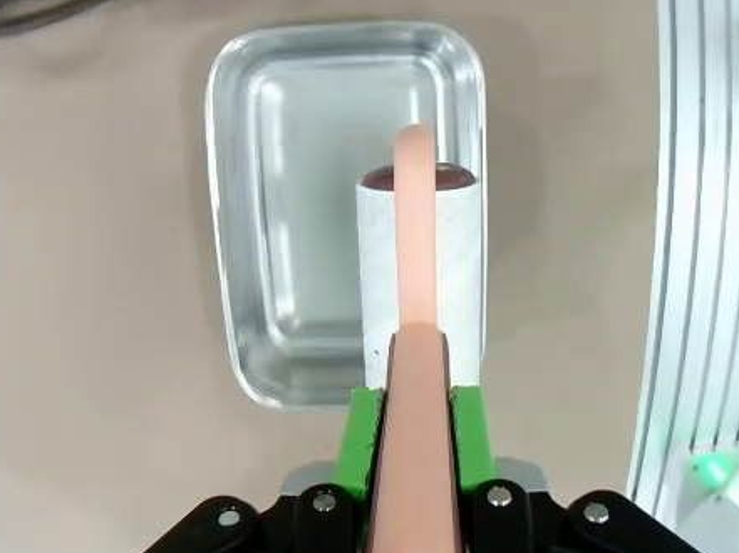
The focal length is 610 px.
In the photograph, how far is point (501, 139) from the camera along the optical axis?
0.324 metres

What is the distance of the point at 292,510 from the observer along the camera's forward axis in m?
0.108

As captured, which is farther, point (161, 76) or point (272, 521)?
point (161, 76)

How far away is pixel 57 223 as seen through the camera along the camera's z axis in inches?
13.08

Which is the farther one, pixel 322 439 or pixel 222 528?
pixel 322 439

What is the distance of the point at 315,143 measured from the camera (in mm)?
323

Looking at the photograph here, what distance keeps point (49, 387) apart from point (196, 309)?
0.124 m

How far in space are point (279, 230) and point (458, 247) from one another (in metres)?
0.165

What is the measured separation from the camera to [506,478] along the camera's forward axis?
0.375 feet

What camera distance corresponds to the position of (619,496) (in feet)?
0.330

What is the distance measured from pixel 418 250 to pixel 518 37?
19.8 cm

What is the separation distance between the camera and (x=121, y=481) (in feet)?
1.251

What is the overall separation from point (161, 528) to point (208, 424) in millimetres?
100

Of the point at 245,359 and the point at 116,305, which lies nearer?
the point at 245,359

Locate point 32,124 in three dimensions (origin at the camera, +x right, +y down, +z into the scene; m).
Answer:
(-0.201, -0.088, 0.316)

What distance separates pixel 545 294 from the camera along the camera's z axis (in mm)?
350

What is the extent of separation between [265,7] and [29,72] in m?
0.148

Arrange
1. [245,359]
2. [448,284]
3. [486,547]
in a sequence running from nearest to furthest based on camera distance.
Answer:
[486,547] → [448,284] → [245,359]

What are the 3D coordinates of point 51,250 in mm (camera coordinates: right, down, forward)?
(-194, -15, 336)

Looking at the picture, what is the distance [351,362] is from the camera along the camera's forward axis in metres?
0.334

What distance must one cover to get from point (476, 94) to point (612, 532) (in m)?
0.212

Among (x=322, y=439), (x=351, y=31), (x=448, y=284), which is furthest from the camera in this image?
(x=322, y=439)

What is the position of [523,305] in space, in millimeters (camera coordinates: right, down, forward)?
(91, 18, 351)
